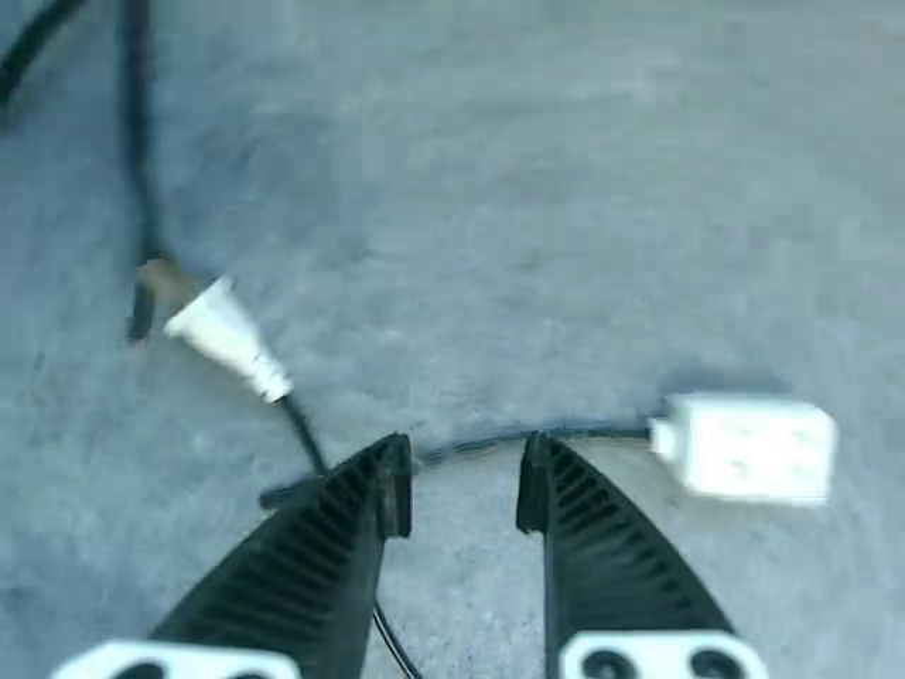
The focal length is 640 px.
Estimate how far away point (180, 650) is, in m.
0.076
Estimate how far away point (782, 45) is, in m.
0.224
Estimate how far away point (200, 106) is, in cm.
20.2
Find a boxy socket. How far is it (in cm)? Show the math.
Position in the image: (745, 450)
Opposite edges: (739, 500), (746, 395)
Apparent span = sqrt((746 - 739)**2 + (500 - 395)**2) = 105 px
True span ~ 3.6 cm
Depth = focal length * true span / apparent span = 640 * 3.6 / 105 = 21.9 cm
